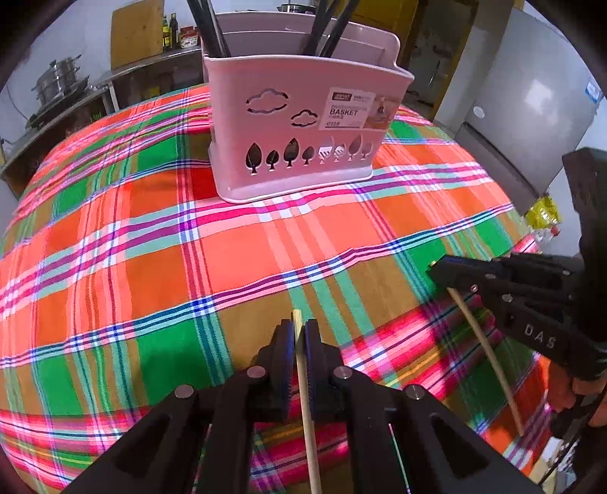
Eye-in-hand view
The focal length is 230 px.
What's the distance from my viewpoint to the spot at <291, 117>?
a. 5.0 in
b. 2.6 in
a. 5.0 in
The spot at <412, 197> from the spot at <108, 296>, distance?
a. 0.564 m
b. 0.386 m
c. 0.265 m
c. 0.265 m
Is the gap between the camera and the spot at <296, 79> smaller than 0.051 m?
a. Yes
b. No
b. No
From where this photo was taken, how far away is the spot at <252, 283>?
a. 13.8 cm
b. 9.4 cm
a. 13.8 cm
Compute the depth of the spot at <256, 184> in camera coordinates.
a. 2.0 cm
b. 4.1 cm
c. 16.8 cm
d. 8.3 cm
c. 16.8 cm
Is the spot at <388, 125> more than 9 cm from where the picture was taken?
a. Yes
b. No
a. Yes
